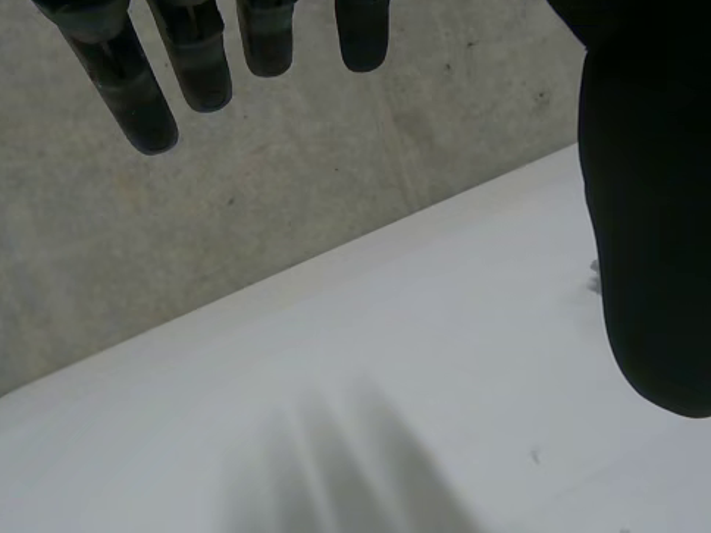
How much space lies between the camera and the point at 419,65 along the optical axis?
71.1cm

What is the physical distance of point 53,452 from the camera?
0.42 metres

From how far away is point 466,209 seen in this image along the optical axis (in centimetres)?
65.9

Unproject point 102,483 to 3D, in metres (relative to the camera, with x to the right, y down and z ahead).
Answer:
(-0.147, 0.127, 0.336)

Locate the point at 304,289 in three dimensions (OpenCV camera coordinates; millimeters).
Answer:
(-50, 24, 587)

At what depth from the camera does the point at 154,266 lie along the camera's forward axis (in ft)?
2.22

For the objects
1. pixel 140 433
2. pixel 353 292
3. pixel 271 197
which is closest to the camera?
pixel 140 433

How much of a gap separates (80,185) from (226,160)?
15.9cm

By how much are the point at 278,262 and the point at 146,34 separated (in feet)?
0.93

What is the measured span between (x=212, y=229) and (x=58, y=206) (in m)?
0.16

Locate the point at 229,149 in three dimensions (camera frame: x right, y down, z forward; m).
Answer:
(-0.143, -0.134, 0.675)

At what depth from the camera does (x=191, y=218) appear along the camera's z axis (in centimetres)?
67.8

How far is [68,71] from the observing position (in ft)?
2.04

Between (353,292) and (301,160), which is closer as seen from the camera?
(353,292)

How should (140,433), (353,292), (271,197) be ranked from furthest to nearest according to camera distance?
1. (271,197)
2. (353,292)
3. (140,433)

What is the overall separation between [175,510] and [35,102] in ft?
1.67

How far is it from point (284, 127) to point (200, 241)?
0.17m

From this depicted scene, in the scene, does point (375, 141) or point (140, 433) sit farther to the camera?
point (375, 141)

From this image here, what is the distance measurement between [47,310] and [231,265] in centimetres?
20.7

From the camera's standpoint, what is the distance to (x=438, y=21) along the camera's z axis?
0.71 meters

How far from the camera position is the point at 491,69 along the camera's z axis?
734mm

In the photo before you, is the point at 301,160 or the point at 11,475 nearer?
the point at 11,475

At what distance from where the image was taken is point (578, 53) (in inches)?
29.88
